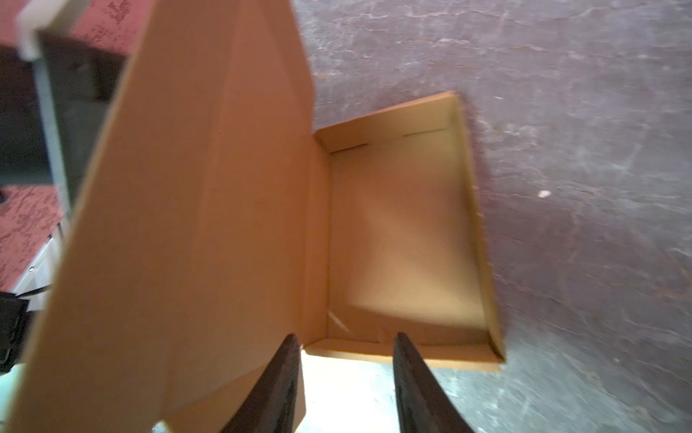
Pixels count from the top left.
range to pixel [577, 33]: 0.23 metres
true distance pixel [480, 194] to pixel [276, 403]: 0.22 metres
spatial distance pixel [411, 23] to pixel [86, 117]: 0.34 metres
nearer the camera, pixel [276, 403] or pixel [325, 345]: Pixel [276, 403]
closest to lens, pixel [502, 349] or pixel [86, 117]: Pixel [86, 117]
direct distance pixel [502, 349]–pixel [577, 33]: 0.27 metres
